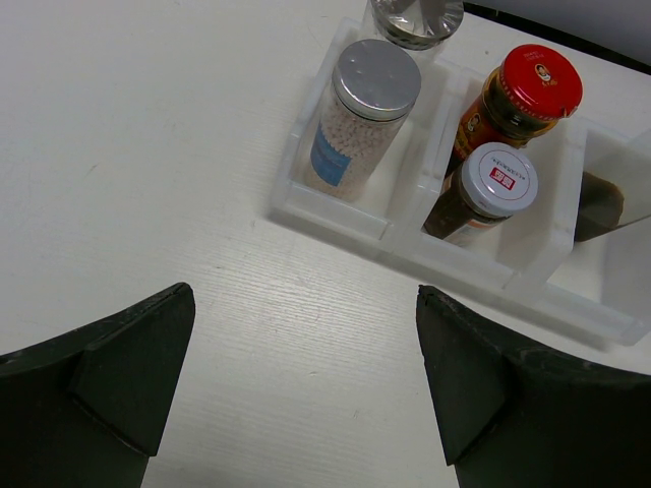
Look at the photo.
Determine which is closer to the fingertips between the red-lidded jar seen at (534, 90) and the silver lid seen at (376, 76). Use a full sentence.
The jaws are nearer to one of the red-lidded jar seen at (534, 90) and the silver lid seen at (376, 76), namely the silver lid.

Tell me the sideways distance I'd have to cover to line up with the small jar seen at (369, 99). Use a full sentence.
Measured left/right from the fingertips, the small jar seen at (369, 99) sits 3.7 centimetres right.

tcp to the small jar seen at (369, 99) along the approach axis, how far
Use a full sentence.
Depth-wise, along the approach, the small jar seen at (369, 99) lies in front of the fingers by 14.8 centimetres.

